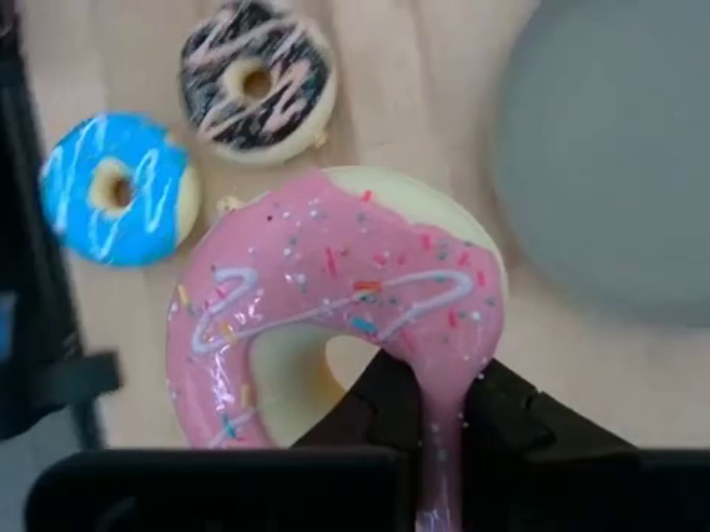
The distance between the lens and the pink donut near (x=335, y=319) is 9 cm.
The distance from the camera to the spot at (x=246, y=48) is 24 cm.
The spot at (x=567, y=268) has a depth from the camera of 24 cm.
